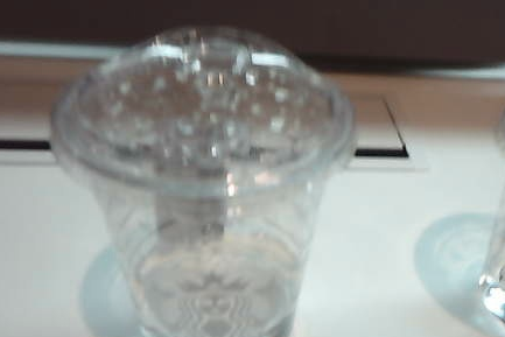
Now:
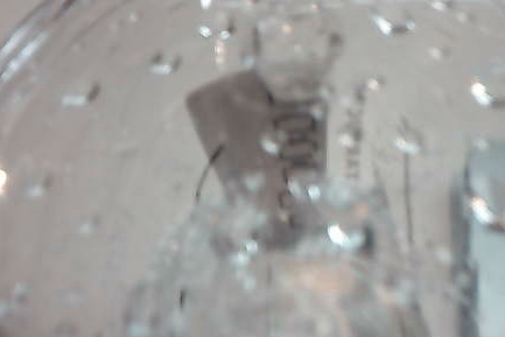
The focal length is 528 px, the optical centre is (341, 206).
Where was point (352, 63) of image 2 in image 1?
out of view
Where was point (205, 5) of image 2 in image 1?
out of view
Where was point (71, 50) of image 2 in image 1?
out of view
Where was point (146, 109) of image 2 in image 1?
out of view
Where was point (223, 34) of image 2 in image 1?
out of view
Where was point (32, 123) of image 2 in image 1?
out of view
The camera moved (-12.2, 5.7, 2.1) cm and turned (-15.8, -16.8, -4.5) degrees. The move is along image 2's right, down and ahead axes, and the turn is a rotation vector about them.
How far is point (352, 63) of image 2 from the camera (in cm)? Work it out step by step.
Same point in image 1: out of view, so can't triangulate
Depth by eye ≈ 24.9 cm
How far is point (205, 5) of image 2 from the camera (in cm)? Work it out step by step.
Same point in image 1: out of view, so can't triangulate
Depth by eye ≈ 28.0 cm
